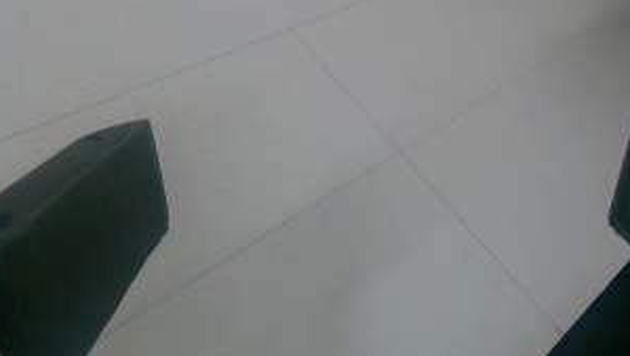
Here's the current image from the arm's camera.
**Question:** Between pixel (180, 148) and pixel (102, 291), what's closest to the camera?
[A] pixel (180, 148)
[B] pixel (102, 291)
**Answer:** B

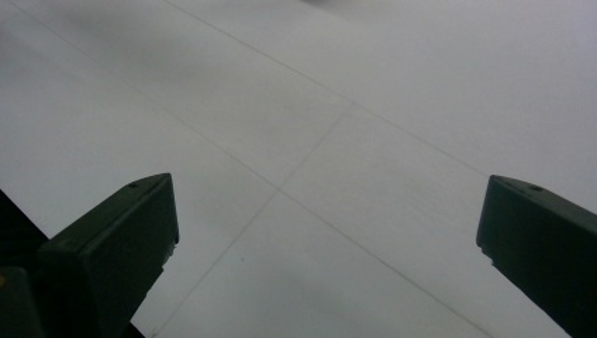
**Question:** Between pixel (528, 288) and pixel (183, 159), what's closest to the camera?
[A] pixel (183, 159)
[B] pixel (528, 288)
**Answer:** B

